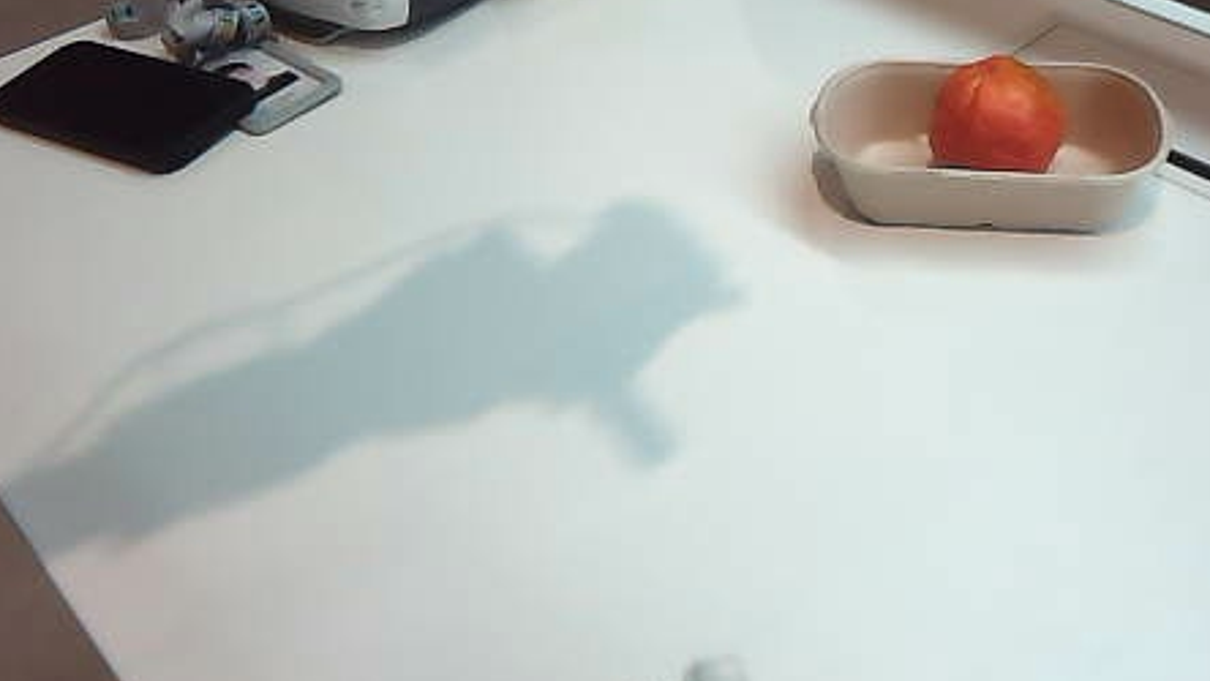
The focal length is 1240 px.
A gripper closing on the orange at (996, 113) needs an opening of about 7.2 centimetres.
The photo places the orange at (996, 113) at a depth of 65.4 centimetres.
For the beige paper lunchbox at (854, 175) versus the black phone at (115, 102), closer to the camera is the beige paper lunchbox.
